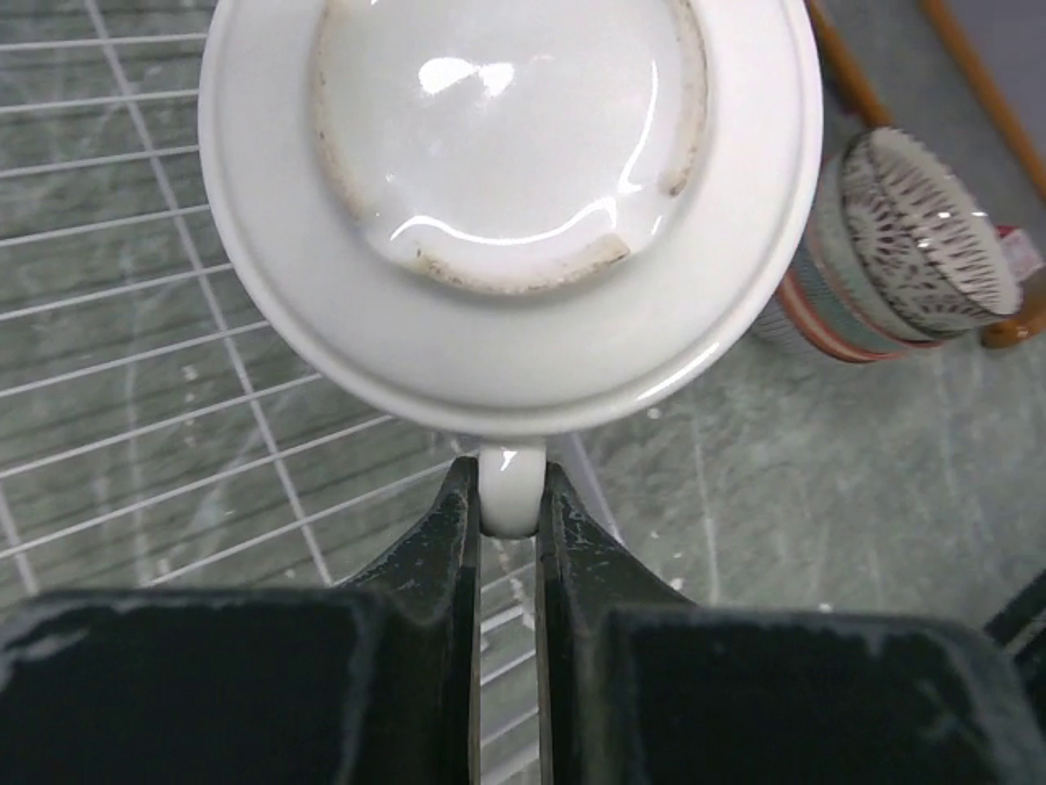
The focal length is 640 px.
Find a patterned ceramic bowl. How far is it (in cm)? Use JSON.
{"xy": [917, 265], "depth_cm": 28.0}
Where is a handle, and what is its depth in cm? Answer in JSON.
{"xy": [510, 466], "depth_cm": 11.9}
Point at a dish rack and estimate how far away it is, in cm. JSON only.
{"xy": [180, 453], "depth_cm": 27.1}
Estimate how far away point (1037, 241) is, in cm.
55.5
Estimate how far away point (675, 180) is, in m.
0.099
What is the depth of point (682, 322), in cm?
10.6
